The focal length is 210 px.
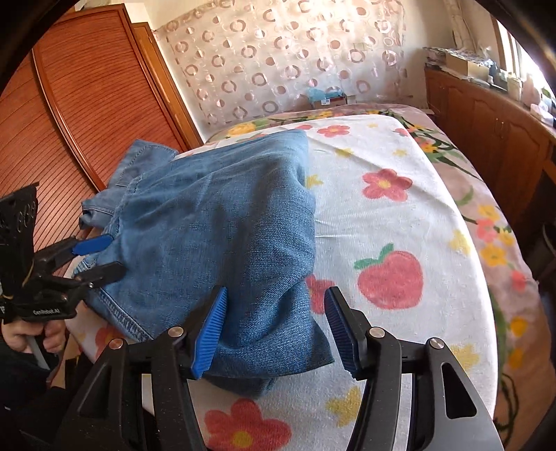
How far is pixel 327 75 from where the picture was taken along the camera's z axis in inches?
58.06

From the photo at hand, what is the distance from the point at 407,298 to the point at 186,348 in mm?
153

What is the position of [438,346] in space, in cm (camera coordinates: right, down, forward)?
(6.3, 4.2, 5.9)

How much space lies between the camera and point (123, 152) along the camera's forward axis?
852 mm

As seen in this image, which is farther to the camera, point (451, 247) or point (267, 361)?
point (451, 247)

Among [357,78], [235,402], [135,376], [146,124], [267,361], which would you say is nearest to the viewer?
[135,376]

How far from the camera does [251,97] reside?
176.3 cm

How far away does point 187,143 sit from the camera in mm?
1324

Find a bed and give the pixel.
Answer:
(400, 215)

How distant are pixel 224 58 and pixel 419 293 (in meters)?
2.242

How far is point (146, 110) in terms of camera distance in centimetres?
95.1

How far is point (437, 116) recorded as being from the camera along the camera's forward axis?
4.115 ft

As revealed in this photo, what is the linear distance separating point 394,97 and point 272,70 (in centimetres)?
111.9

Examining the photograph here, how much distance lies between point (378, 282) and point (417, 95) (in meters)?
2.122

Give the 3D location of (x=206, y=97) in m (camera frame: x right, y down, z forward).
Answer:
(-0.709, -1.451, 1.809)

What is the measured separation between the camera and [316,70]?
1.461 metres

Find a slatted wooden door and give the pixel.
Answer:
(70, 115)

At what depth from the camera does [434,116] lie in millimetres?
1296

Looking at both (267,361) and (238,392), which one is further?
(238,392)
